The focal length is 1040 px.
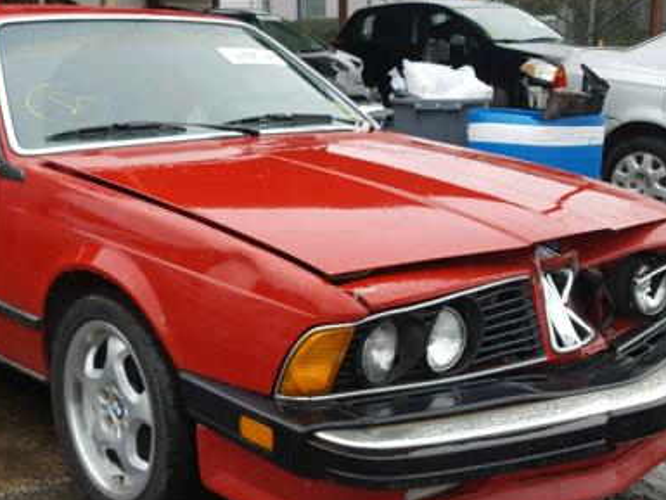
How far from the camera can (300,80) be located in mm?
4146

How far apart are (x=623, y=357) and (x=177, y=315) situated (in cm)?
116

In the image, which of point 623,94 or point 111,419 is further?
point 623,94

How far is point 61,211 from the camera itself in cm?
297

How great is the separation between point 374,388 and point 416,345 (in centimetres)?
14

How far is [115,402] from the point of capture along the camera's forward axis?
2.92m

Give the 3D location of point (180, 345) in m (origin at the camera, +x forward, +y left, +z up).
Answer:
(2.56, 0.38, -0.24)

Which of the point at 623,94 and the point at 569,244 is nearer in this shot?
the point at 569,244

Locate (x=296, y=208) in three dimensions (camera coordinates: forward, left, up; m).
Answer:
(2.74, 0.10, 0.11)

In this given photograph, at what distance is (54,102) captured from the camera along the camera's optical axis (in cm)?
343

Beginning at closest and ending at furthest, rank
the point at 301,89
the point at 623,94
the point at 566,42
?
the point at 301,89 → the point at 623,94 → the point at 566,42

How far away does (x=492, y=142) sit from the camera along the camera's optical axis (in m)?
5.05

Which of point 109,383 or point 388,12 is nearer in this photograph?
point 109,383

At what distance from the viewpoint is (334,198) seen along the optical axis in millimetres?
2850

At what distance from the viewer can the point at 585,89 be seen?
254 inches

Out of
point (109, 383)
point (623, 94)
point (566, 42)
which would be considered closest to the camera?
point (109, 383)

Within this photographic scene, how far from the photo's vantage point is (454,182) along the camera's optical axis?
3076 millimetres

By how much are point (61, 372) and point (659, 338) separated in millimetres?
1715

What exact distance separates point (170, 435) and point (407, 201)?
0.88 m

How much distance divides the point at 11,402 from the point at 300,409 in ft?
6.58

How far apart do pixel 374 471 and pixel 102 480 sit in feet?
3.55

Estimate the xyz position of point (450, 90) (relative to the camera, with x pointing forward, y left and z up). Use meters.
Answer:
(5.96, -0.67, 0.91)

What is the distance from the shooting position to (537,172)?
3.43m
